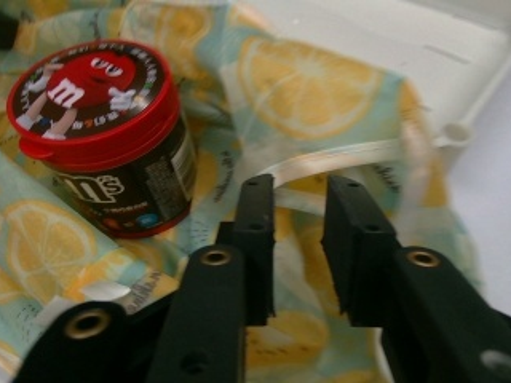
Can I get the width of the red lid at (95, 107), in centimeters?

Looks like 5.8 cm.

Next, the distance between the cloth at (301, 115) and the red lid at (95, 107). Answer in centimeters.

Around 8.0 cm.

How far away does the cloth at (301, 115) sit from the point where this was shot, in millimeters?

Somewhere near 146 mm.

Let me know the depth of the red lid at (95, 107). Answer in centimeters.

Maybe 13.0 cm.

